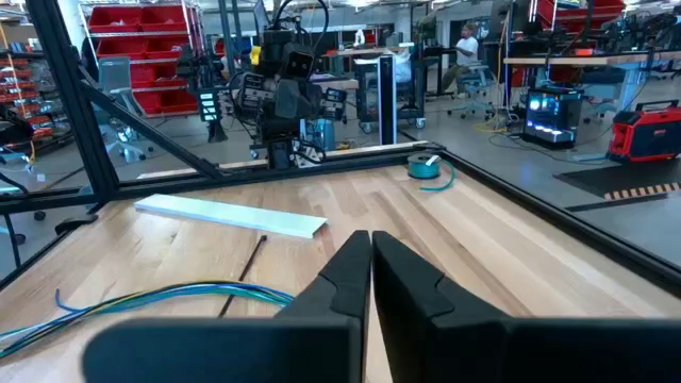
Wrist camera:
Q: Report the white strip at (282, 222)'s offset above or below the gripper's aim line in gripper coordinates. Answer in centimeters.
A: Down: 17.6 cm.
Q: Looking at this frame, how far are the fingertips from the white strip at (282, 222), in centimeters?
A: 43.6 cm.
